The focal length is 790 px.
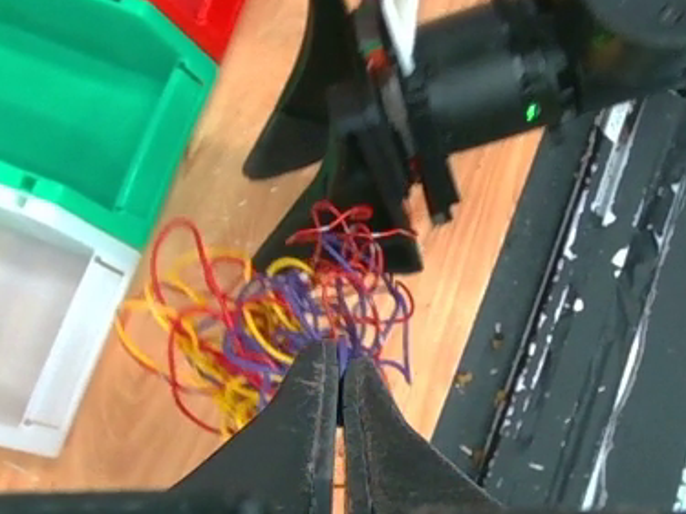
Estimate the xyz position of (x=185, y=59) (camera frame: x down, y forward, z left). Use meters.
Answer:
(-0.113, 0.451, 0.090)

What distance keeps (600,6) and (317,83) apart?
15.4 centimetres

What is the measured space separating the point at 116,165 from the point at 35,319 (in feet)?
0.34

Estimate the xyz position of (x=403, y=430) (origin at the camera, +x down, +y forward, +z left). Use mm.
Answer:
(22, 101, -8)

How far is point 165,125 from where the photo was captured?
0.45 meters

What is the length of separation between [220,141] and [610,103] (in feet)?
0.85

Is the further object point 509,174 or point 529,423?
point 509,174

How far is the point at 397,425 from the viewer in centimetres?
10.3

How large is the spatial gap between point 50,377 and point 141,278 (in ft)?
0.28

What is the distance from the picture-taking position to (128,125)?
0.49 metres

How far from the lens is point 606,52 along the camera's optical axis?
251 millimetres

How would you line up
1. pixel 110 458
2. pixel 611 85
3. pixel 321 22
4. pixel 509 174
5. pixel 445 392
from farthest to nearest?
pixel 509 174
pixel 445 392
pixel 110 458
pixel 321 22
pixel 611 85

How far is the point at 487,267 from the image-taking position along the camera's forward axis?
0.50 meters

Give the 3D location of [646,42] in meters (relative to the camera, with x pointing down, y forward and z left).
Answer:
(-0.062, 0.229, -0.088)

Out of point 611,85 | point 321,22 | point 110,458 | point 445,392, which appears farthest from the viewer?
point 445,392

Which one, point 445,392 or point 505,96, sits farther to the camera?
point 445,392

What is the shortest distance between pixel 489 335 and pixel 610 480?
11.3 cm

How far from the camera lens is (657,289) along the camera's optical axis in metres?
0.51

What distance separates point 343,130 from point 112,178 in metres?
0.25

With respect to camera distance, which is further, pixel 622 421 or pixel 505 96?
pixel 622 421

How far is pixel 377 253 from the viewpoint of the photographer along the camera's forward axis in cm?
33.8

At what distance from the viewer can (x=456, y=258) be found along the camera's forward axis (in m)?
0.50

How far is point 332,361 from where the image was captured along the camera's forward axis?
5.23 inches
